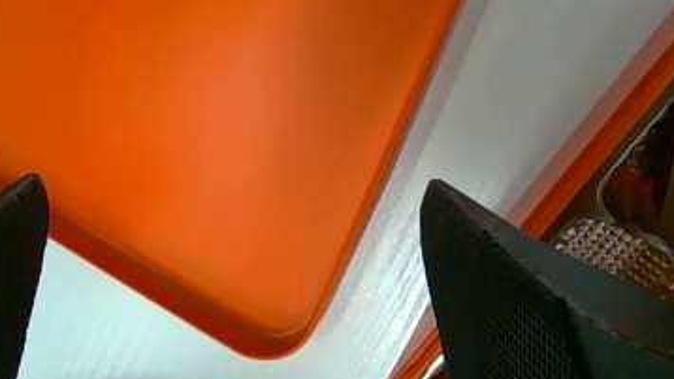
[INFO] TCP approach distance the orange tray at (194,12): 103 mm.
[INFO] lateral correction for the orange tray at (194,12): Left.
